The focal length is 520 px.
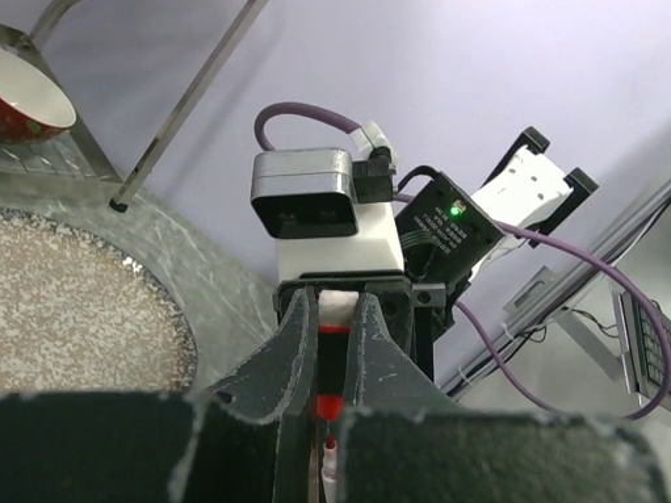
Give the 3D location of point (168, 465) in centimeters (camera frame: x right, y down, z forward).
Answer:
(-1.0, 1.3, 3.3)

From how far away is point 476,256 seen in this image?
296mm

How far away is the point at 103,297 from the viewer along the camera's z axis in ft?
1.772

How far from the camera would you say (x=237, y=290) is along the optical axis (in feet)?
2.459

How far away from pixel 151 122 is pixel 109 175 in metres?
0.163

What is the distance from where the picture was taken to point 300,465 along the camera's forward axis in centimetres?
6.1

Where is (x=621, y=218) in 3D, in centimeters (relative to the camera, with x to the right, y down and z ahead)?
(45.5, -5.2, 78.7)

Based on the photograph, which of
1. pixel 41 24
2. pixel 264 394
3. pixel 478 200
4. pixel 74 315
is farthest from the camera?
pixel 41 24

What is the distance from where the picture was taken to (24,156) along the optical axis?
1.992 ft

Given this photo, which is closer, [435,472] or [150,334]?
[435,472]

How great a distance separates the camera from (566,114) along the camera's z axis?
769mm

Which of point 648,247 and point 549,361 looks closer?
point 648,247

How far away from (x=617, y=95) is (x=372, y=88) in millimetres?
377

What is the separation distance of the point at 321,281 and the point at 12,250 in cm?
41.2

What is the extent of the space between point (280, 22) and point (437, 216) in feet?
1.867

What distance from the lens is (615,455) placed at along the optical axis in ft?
0.102

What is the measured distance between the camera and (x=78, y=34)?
772 mm

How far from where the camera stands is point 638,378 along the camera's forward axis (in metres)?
0.611

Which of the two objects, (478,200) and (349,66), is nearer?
(478,200)

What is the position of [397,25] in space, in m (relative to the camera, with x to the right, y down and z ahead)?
(0.091, -0.331, 0.742)

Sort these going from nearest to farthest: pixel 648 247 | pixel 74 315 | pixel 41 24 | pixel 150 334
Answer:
pixel 74 315 → pixel 150 334 → pixel 41 24 → pixel 648 247

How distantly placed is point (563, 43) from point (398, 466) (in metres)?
0.844

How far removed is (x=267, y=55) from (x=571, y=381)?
82.3 centimetres
